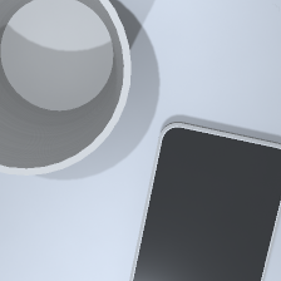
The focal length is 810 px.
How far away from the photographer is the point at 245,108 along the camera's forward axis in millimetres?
417

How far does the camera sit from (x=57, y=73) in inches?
16.45

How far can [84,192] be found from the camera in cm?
43.1

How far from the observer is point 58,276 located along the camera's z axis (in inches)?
17.34

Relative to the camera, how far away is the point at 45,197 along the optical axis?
43.4 centimetres

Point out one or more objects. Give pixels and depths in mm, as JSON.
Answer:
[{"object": "cup", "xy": [20, 63], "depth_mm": 419}, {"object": "phone", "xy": [201, 258], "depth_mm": 424}]

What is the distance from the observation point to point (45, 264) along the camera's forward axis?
0.440 m
